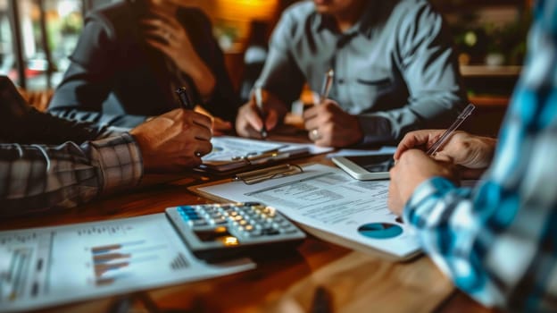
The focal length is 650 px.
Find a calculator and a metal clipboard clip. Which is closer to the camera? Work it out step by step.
Calculator: at (234, 229), depth ≈ 69.6 cm
Metal clipboard clip: at (269, 173), depth ≈ 93.9 cm
Depths: 69.6 < 93.9
Answer: calculator
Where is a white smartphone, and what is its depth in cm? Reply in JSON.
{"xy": [366, 166], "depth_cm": 96.2}
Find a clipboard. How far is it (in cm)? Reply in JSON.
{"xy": [328, 208], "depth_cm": 79.2}
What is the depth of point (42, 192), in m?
0.789
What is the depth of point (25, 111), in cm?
102.9
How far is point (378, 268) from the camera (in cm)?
66.1
